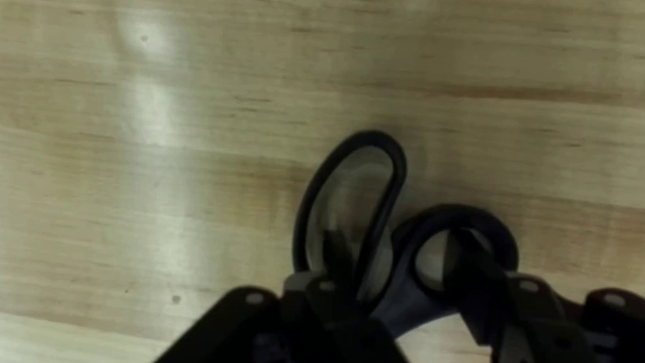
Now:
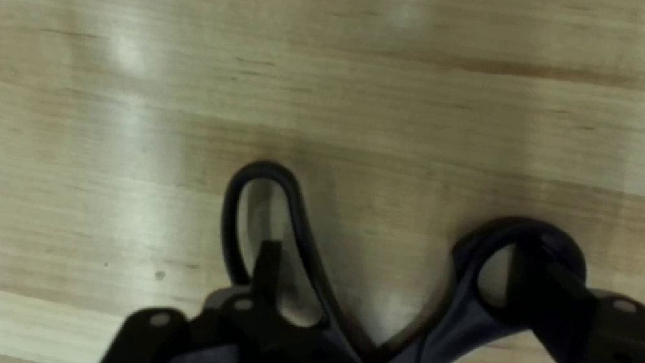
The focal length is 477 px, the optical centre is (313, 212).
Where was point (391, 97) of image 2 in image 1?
[381, 126]
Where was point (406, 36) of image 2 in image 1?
[392, 67]
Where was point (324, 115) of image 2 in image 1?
[319, 145]
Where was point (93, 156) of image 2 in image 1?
[108, 193]
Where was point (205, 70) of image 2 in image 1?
[205, 109]
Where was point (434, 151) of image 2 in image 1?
[425, 174]
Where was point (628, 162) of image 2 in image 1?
[615, 176]
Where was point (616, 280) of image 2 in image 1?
hidden
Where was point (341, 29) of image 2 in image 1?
[330, 64]
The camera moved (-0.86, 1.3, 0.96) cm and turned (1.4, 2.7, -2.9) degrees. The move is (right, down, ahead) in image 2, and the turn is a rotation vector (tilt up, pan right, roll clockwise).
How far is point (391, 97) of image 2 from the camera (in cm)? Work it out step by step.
Match in image 1: (381, 126)
Lens distortion: small
Without the rotation = (381, 126) rotated by (-1.4, -2.7, 2.9) degrees = (362, 141)
Disparity in y = 141 - 97 = 44 px
Pixels from centre = 141 - 212 = -71 px
Depth = (focal length × move down - pixels from centre × move ahead) / disparity = (477 × 1.3 - (-71) × 0.96) / 44 = (620.1 - (-68.16)) / 44 = 688.26 / 44 = 15.6 cm
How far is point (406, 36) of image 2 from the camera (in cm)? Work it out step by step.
Match in image 1: (392, 67)
Lens distortion: small
Without the rotation = (392, 67) rotated by (-1.4, -2.7, 2.9) degrees = (375, 84)
Disparity in y = 84 - 36 = 48 px
Pixels from centre = 84 - 212 = -128 px
Depth = (focal length × move down - pixels from centre × move ahead) / disparity = (477 × 1.3 - (-128) × 0.96) / 48 = (620.1 - (-122.88)) / 48 = 742.98 / 48 = 15.5 cm
